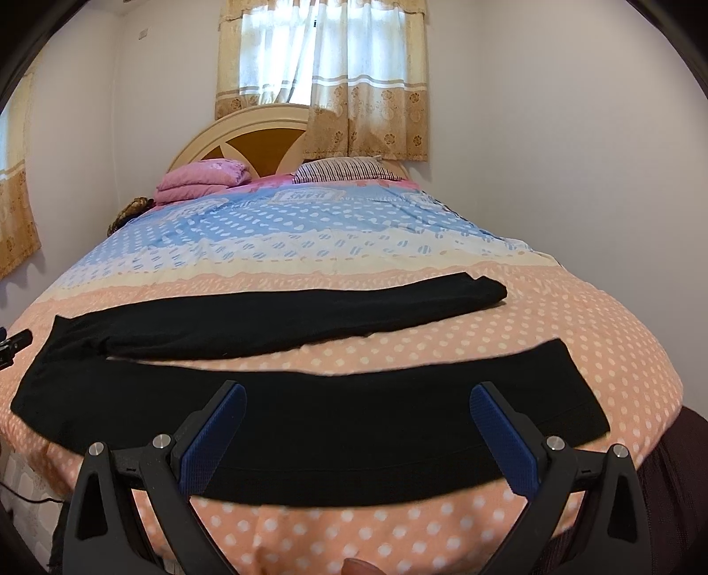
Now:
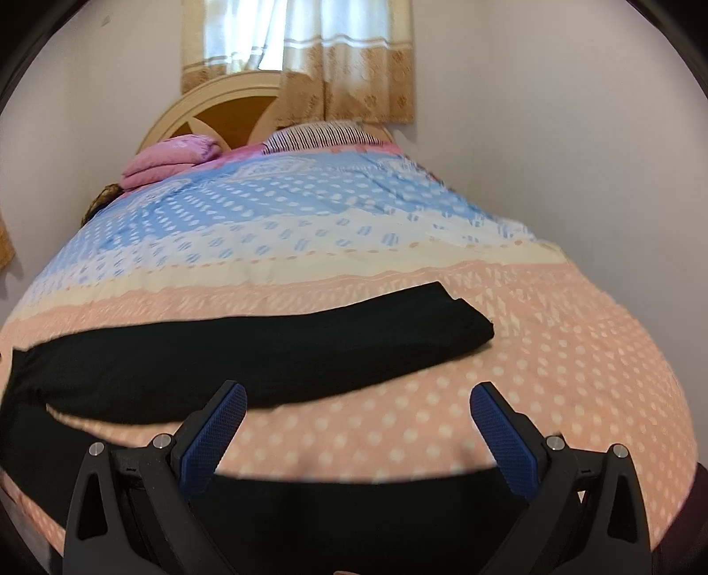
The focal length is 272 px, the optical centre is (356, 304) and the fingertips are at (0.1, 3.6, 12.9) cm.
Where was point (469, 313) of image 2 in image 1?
[490, 285]
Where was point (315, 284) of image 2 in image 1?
[373, 275]
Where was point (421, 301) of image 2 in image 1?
[454, 283]
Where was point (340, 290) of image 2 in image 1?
[395, 278]
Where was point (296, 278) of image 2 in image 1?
[357, 271]
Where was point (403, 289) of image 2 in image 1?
[440, 276]
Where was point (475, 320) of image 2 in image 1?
[494, 287]
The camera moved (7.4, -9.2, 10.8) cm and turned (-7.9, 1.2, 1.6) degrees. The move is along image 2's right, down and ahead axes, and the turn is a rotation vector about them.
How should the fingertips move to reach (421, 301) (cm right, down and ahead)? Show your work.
Match in image 1: (454, 283)
Lens distortion: small
With the camera's turn undone = (454, 283) rotated by (7.9, -1.2, -1.6) degrees = (448, 242)
Parallax in y = 242 − 301 = -59 px
Pixels from centre = 242 − 304 = -62 px
Depth = (focal length × move down − pixels from centre × move ahead) ÷ parallax = (272 × (-9.2) − (-62) × 10.8) ÷ (-59) = (-2502.4 − (-669.6)) ÷ (-59) = -1832.8 ÷ (-59) = 31.1 cm
Right of the camera = (x − centre x) × depth ÷ focal length = (421 − 356) × 31.1 ÷ 272 = 7.4 cm
Down from the camera = (y − centre y) × depth ÷ focal length = (301 − 304) × 31.1 ÷ 272 = -0.3 cm
Offset = (right, down, depth) − fingertips = (7.4, -0.3, 31.1) − (0.1, 3.6, 12.9) = (7.3, -3.9, 18.2) cm
Would closing now pinch that exact spot? no
